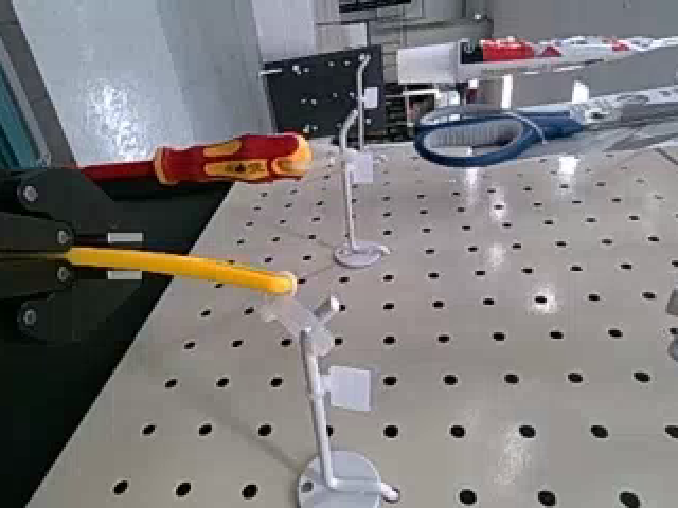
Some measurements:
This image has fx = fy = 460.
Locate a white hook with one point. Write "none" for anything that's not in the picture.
<312, 350>

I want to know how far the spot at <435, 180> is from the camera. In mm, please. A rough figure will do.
415

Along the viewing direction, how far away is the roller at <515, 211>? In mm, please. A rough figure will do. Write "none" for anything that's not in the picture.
none

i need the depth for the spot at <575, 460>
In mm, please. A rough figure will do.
183

